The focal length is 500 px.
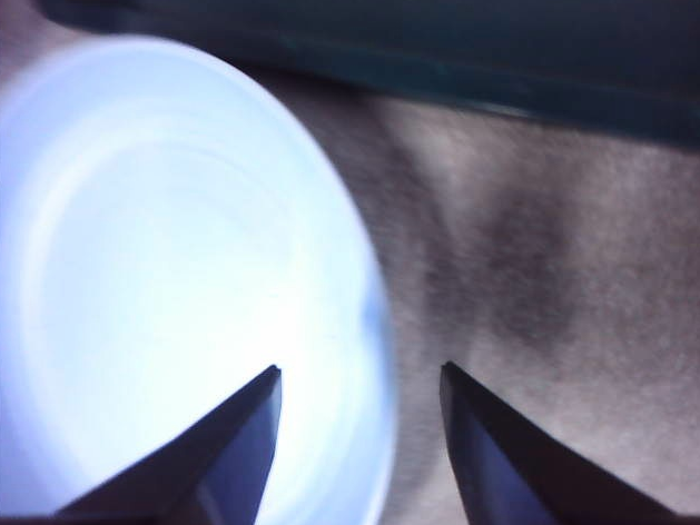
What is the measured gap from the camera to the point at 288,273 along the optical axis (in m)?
0.16

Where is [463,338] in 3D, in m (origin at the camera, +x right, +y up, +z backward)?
(0.032, -0.022, -0.142)

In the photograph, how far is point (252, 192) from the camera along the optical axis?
0.539 feet

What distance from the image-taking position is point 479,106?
133 mm

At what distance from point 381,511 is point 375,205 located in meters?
0.10

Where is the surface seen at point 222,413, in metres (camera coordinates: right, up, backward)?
(-0.024, -0.028, -0.095)

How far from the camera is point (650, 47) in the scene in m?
0.11

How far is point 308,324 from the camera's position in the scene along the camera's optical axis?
0.16 meters

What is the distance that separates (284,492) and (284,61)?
0.14 meters

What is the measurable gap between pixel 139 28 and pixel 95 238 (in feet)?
0.26

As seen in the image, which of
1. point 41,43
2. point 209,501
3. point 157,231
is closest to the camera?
point 209,501

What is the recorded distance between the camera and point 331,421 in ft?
0.52

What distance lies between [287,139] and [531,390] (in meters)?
0.10

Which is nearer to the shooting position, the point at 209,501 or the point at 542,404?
the point at 209,501

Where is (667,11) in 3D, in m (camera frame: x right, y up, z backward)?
(0.072, 0.057, -0.112)

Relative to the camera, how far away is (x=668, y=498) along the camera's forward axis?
122 millimetres

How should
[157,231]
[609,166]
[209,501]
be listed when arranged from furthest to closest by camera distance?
[157,231] > [609,166] > [209,501]

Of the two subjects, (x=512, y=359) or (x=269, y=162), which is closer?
(x=512, y=359)

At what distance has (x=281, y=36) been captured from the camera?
6.23 inches

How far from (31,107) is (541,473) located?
0.20 meters

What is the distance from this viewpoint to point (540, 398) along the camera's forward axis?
0.13 metres

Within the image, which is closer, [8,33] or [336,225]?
[336,225]

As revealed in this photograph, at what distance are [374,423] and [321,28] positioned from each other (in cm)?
12.1
